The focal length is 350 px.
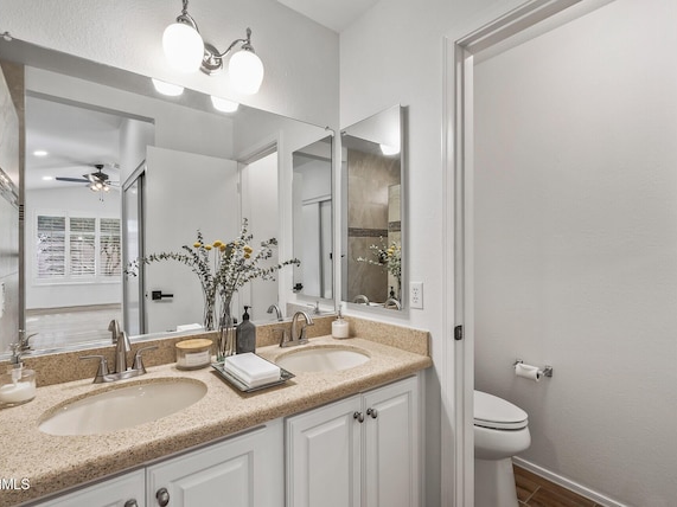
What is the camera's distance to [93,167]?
1.26 m

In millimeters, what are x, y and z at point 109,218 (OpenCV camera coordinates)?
(-863, -132, 1279)

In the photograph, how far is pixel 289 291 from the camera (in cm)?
179

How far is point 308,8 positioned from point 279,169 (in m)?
0.80

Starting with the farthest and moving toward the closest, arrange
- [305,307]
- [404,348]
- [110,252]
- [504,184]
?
[504,184] > [305,307] > [404,348] > [110,252]

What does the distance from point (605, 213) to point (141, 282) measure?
86.3 inches

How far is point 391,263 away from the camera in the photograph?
1.64m

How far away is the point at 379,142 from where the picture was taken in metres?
1.67

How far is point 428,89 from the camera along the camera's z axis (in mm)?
1479

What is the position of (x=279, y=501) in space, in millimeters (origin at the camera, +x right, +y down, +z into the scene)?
(-177, 735, 1026)

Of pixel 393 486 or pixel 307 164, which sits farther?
pixel 307 164

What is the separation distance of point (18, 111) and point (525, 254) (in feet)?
7.96

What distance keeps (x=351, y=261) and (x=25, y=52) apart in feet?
4.85

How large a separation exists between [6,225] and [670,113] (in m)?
2.65

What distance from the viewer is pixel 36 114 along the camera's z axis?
1.11 meters

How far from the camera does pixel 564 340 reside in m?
1.97

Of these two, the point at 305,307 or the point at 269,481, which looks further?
the point at 305,307

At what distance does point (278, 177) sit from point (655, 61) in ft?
6.11

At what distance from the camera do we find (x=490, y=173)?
232cm

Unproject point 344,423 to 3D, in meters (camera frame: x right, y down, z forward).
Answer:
(0.02, 0.57, 1.17)

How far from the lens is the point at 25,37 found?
3.51 feet

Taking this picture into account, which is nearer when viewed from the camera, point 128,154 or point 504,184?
point 128,154

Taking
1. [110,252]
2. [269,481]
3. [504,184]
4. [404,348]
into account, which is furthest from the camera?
[504,184]
